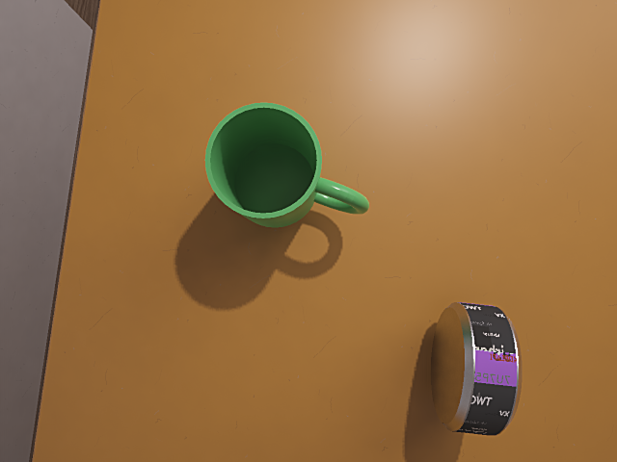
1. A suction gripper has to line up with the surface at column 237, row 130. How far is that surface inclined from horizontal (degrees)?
90°
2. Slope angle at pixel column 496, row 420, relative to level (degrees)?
34°
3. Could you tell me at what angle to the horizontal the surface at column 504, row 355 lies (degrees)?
22°
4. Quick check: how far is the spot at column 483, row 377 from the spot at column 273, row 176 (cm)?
20.4 centimeters
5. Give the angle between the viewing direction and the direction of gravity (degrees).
3°
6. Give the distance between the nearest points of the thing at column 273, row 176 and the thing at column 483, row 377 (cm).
8.8 centimeters
